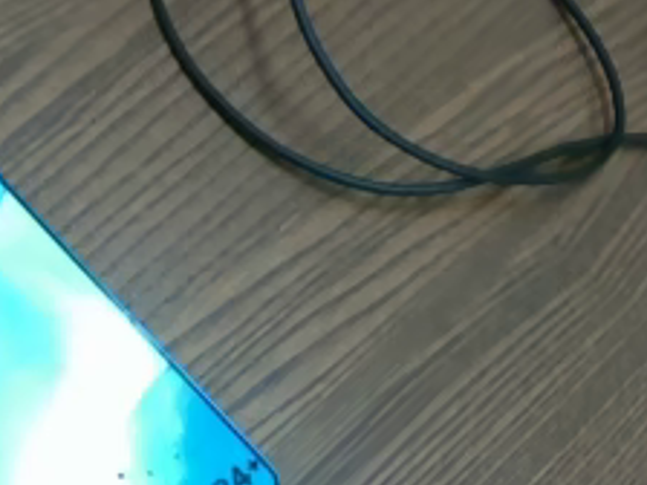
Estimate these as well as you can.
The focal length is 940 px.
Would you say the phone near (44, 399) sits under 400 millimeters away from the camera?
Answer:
Yes
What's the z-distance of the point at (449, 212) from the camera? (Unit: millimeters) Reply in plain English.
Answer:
Estimated at 385 millimeters.
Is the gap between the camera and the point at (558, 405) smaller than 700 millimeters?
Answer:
Yes
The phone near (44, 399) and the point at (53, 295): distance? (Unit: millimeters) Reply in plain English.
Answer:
approx 36 millimeters
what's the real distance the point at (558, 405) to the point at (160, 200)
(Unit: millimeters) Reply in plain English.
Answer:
Just about 169 millimeters.
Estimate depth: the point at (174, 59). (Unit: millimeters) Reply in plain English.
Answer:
382 millimeters from the camera.
